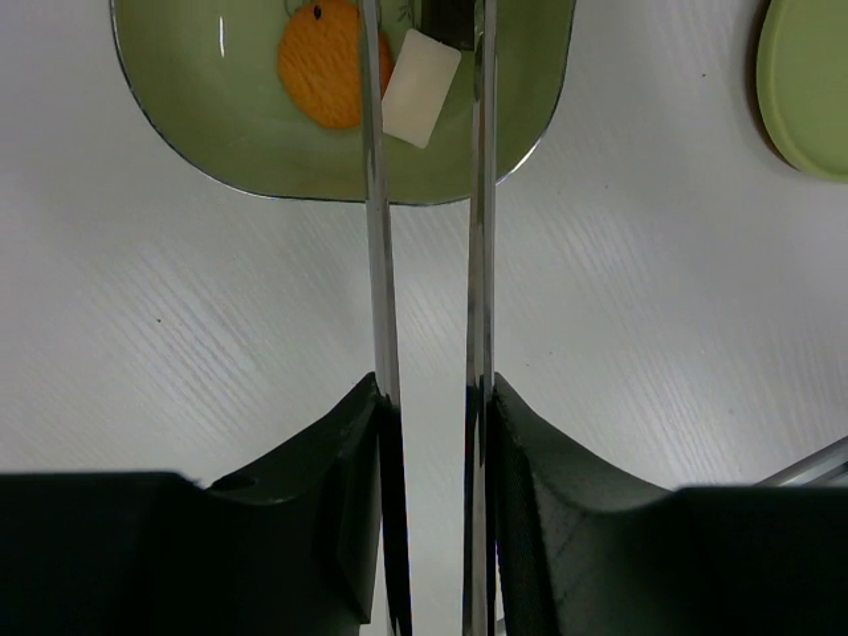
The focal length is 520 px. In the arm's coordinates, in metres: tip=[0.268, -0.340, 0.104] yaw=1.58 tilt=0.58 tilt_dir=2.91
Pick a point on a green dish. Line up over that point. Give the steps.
Green dish: pixel (199, 119)
Spot straight below the gripper: (406, 303)
Gap right in the picture ≈ -0.071 m
Gap up in the picture ≈ 0.076 m
Picture right, in the arm's axes = (cos(yaw), sin(yaw)) = (cos(1.58), sin(1.58)) = (-0.009, 1.000)
Picture up, in the arm's axes = (-sin(yaw), cos(yaw)) = (-1.000, -0.009)
Move = gap right * picture right + gap up * picture up = -0.071 * (-0.009, 1.000) + 0.076 * (-1.000, -0.009) = (-0.075, -0.072) m
New position = tip + move = (0.268, -0.340) + (-0.075, -0.072) = (0.193, -0.412) m
Length of the move = sqrt((-0.075)^2 + (-0.072)^2) = 0.104 m
Lined up already (within 0.02 m)? 0.104 >= 0.02, so no
